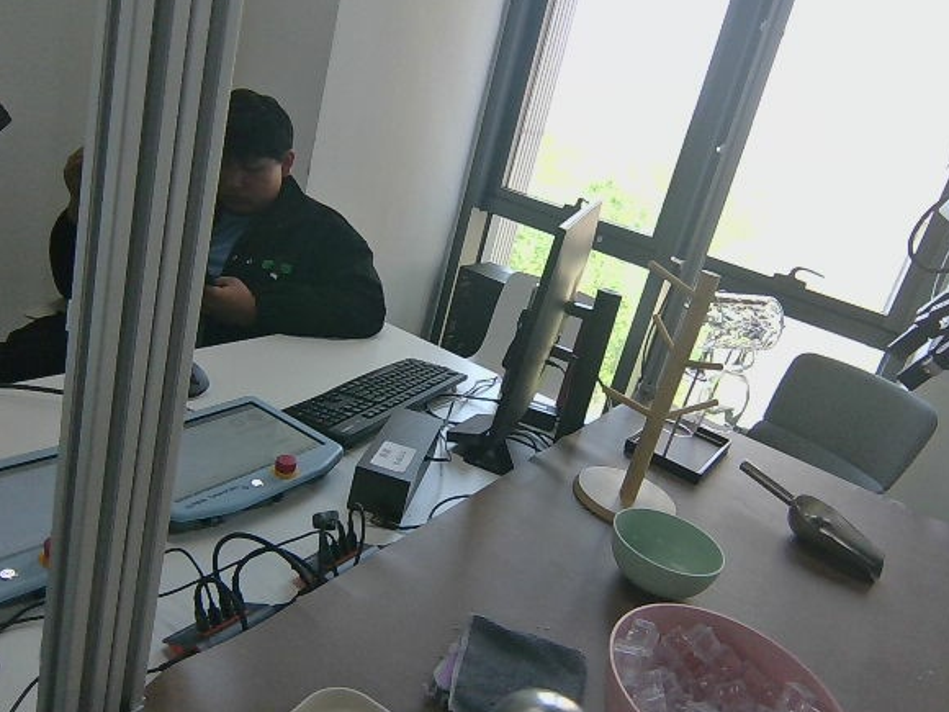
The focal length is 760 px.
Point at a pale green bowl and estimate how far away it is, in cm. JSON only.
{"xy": [683, 572], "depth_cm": 90.5}
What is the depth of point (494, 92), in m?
3.078
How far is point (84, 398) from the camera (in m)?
0.405
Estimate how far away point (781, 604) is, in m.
0.927
